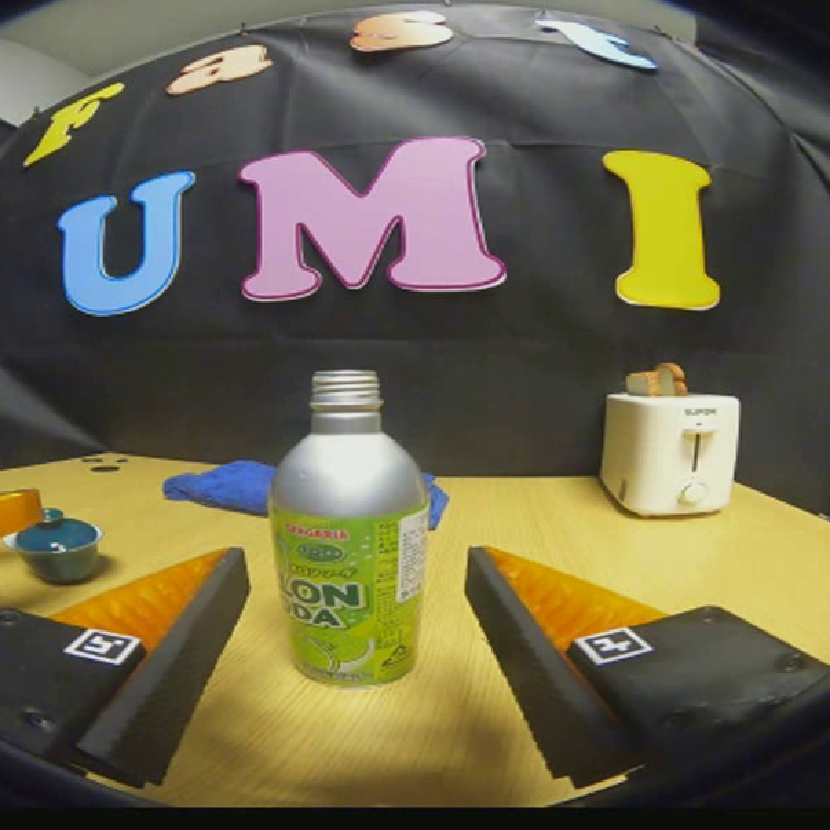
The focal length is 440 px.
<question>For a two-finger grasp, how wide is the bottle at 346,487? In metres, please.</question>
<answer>0.062 metres</answer>
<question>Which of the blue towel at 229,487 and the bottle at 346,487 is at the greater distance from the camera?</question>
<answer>The blue towel</answer>
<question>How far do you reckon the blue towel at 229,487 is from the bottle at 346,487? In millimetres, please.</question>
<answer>352 millimetres</answer>
